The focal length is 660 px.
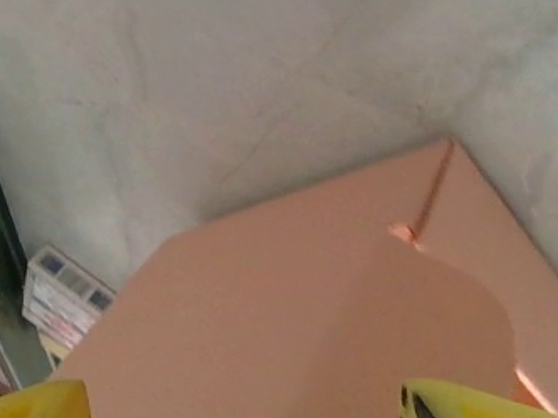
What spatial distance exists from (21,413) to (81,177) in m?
0.252

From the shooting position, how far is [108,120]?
27.5 cm

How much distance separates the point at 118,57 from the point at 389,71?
107 mm

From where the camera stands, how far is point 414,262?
0.558ft

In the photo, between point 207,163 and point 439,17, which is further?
point 207,163

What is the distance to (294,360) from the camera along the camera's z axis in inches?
6.32

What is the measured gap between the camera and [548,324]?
0.659ft

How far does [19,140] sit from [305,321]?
21.6 cm

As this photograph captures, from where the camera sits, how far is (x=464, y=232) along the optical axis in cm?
18.2

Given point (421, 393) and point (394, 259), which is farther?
point (394, 259)

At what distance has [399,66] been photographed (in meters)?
0.187

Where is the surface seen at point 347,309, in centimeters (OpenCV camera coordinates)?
(1.6, 2.4, 16.4)

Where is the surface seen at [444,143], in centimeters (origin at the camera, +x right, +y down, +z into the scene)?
(4.8, -1.9, 19.5)

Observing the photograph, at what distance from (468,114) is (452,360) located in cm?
7.1

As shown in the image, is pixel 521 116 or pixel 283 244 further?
pixel 283 244

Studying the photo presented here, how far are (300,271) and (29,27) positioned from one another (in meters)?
0.153

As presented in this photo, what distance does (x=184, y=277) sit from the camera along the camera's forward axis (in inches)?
9.41

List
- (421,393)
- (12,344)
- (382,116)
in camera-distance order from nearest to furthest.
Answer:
1. (421,393)
2. (382,116)
3. (12,344)

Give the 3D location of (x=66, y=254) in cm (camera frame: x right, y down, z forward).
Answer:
(-12.8, 2.7, 39.3)

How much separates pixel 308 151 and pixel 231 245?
0.043m

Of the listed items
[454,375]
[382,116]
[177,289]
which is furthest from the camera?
[177,289]

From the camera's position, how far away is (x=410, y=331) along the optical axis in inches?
6.19

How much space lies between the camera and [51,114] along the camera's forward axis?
0.293 meters
